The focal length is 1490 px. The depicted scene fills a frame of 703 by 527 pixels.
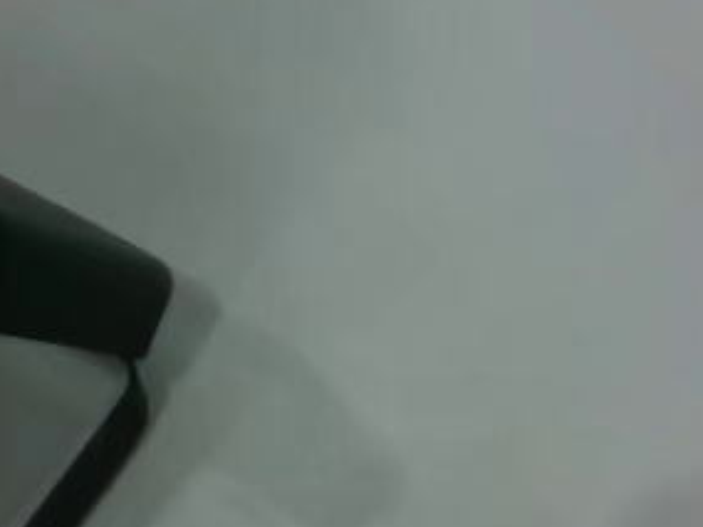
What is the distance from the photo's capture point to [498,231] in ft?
1.007

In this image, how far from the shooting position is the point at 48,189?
1.047 ft

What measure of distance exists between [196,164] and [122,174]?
0.053 feet

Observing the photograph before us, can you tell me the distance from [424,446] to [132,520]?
5.7 centimetres

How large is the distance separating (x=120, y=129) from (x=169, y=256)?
35mm

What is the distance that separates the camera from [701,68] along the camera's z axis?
0.323m

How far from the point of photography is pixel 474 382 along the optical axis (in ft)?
0.951

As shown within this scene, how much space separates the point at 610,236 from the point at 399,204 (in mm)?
42

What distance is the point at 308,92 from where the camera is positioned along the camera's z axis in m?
0.328

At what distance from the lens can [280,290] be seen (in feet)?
0.995

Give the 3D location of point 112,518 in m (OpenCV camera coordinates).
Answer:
(-0.045, 0.048, 0.280)

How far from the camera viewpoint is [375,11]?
0.338m

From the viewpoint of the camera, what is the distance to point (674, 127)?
0.316 metres

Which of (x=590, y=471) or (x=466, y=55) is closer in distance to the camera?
(x=590, y=471)

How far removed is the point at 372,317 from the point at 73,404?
0.062 meters

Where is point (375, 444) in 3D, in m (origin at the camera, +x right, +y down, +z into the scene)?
(0.005, 0.034, 0.284)

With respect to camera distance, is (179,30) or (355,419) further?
(179,30)

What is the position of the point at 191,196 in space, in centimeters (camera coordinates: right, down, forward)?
(-3.4, -1.4, 31.7)

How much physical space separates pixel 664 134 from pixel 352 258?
0.224 feet

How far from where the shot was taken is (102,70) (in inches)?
13.21
